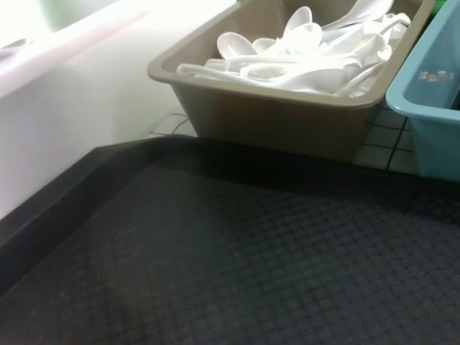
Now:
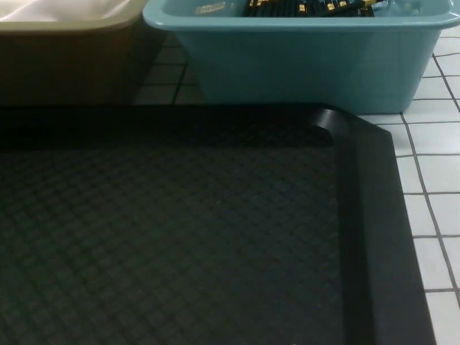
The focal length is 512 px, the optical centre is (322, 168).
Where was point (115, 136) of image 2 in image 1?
[339, 189]
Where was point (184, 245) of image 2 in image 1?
[389, 306]
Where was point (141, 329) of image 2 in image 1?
out of view
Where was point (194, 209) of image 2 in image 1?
[400, 274]
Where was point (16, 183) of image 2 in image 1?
[261, 216]
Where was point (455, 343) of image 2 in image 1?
out of view
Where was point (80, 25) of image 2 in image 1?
[335, 101]
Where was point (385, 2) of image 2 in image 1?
out of view
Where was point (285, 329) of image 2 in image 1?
out of view
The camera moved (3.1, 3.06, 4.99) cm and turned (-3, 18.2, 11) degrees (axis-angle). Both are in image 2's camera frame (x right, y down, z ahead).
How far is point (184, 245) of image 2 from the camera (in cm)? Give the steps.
Match in image 1: (389, 306)
Lens distortion: small
With the camera's turn undone = (389, 306) rotated by (3, -18.2, -11) degrees = (249, 278)
Shift in x = 249 − 184 = 65 px
Pixels from centre = 249 − 322 = -73 px
Depth = (focal length × move right − pixels from centre × move ahead) / shift = (512 × 3.1 − (-73) × 4.99) / 65 = (1587.2 − (-364.27)) / 65 = 1951.47 / 65 = 30.0 cm
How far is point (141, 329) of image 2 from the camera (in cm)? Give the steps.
Match in image 1: out of view, so can't triangulate
Depth ≈ 26.0 cm
